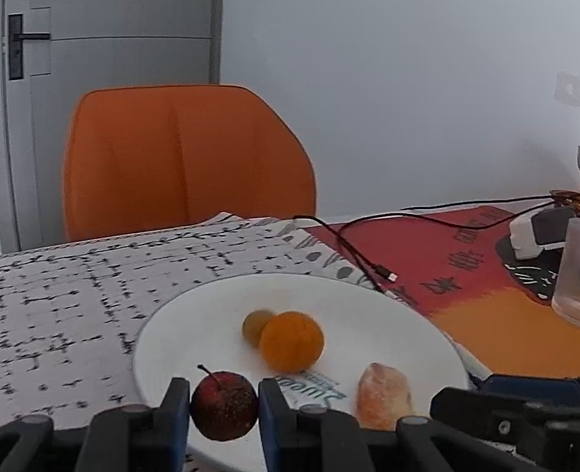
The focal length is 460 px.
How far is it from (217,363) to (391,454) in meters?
0.219

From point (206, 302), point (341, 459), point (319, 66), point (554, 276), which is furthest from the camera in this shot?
point (319, 66)

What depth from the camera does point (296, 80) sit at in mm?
1343

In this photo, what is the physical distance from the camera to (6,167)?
1.381 meters

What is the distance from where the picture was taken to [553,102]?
712 millimetres

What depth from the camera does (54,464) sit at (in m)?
0.079

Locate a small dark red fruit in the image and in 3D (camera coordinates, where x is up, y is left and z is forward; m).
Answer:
[224, 405], at (-0.049, 0.018, 0.127)

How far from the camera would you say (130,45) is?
4.928ft

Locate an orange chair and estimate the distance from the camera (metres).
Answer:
(182, 156), 0.804 metres

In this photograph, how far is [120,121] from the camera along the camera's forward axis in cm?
70.5

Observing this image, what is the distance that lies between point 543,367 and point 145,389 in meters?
0.330

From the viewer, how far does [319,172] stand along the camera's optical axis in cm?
132.8

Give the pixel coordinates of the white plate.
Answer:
(168, 336)

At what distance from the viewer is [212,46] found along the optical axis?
1.684 meters

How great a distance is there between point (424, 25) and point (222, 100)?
484 mm

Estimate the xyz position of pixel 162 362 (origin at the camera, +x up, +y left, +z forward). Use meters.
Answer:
(-0.075, 0.075, 0.260)

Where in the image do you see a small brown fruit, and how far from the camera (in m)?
(254, 326), 0.319 m

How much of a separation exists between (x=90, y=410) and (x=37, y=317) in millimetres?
121

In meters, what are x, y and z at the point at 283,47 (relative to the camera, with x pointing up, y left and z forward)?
(0.594, 0.007, 1.371)

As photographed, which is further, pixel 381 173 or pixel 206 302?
pixel 381 173

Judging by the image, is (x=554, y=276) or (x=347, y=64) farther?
(x=347, y=64)
